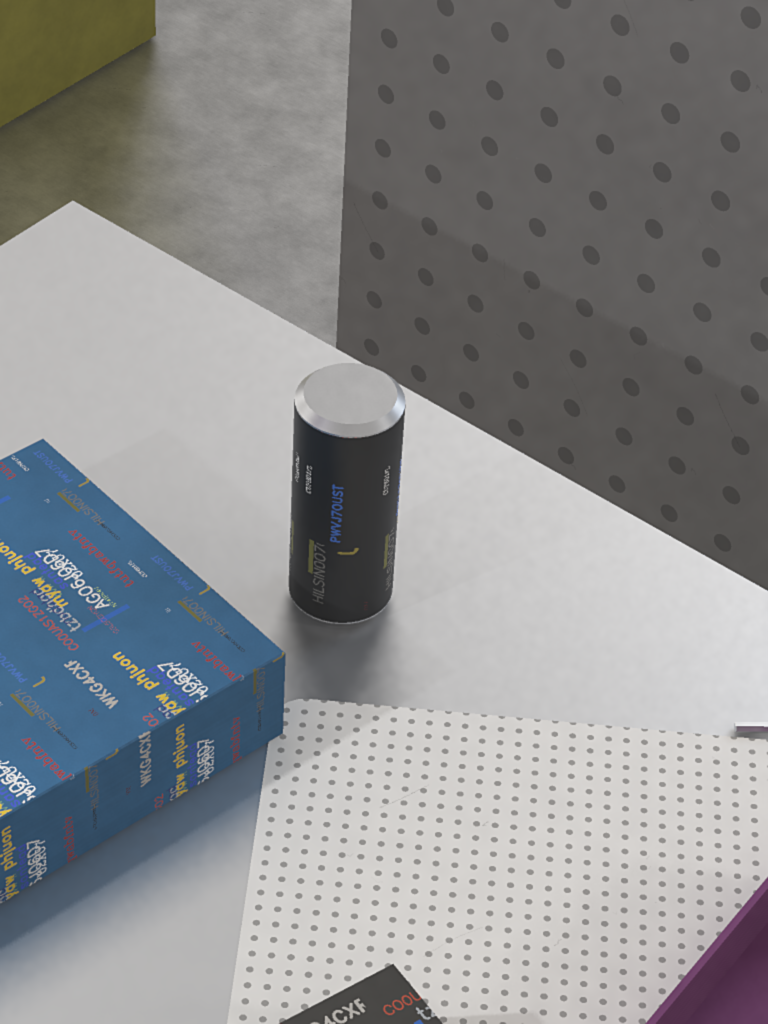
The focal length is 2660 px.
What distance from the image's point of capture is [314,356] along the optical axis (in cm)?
149.5

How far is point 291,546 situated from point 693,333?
1.549ft

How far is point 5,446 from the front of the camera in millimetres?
1427

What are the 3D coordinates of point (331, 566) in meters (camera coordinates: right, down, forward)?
(-0.026, 0.027, 1.309)

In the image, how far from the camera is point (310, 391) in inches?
49.85

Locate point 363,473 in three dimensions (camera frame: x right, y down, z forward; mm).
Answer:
(-10, -18, 1268)

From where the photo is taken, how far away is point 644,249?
1697 millimetres

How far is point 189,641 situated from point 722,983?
0.291 m

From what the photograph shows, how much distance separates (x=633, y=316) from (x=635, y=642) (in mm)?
440

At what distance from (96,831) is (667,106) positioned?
0.639 meters

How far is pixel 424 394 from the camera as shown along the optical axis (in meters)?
1.916

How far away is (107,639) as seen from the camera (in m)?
1.246

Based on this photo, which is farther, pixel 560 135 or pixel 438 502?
pixel 560 135

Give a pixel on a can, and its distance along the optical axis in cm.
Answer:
(345, 492), 127.4 cm

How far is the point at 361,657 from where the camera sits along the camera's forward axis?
4.348 ft

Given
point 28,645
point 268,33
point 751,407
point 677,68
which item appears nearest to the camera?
point 28,645

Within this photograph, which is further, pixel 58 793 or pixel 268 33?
pixel 268 33

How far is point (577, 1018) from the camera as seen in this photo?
1170mm
